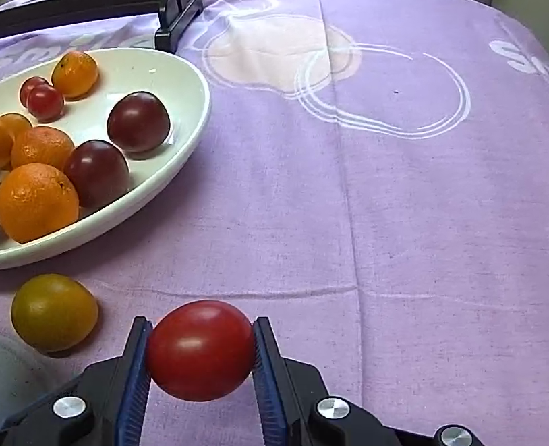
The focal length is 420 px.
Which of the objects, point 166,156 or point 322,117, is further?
point 322,117

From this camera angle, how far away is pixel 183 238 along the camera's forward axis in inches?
8.90

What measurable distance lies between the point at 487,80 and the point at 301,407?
1.176ft

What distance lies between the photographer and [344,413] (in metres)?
0.08

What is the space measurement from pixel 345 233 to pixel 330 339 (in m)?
0.06

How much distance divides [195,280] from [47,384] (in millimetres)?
91

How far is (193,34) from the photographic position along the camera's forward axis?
0.42 m

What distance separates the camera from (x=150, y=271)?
0.690 feet

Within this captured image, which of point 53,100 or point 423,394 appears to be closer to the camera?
point 423,394

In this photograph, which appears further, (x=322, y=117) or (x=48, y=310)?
(x=322, y=117)

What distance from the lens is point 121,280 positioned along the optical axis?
20.5 centimetres

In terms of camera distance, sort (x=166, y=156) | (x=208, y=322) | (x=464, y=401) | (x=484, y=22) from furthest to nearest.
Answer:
(x=484, y=22) → (x=166, y=156) → (x=464, y=401) → (x=208, y=322)

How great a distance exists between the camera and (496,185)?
0.806 ft

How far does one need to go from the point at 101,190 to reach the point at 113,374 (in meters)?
0.15

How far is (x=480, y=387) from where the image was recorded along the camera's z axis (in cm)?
16.1

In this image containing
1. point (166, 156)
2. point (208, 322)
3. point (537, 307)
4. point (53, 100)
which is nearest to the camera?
point (208, 322)

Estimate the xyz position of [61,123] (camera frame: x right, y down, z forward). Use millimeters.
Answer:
(-172, -83, 302)

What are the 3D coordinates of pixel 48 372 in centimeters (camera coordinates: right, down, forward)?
(-10.4, 7.2, 16.6)

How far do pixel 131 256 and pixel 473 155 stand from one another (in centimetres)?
23.2

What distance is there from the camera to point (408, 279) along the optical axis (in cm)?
20.4

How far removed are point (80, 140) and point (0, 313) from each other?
5.88 inches

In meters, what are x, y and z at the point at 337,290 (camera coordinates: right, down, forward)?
(0.032, 0.033, 0.202)

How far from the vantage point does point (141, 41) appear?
0.42 meters
